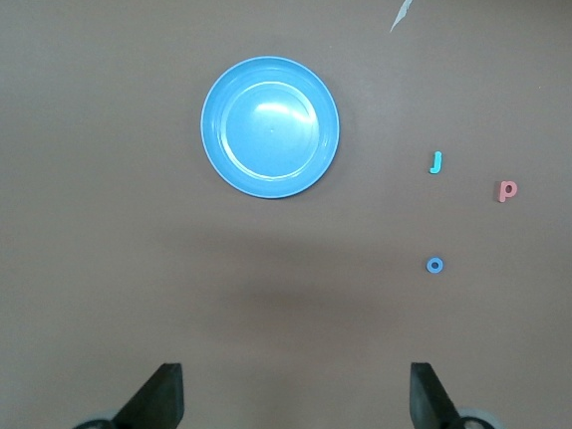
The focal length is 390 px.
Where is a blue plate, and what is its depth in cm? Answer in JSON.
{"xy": [269, 113], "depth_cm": 56.5}
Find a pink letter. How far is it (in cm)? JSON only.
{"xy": [508, 186], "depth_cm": 58.5}
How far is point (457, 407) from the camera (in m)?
0.648
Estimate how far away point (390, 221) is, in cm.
59.6
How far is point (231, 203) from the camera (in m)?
0.593
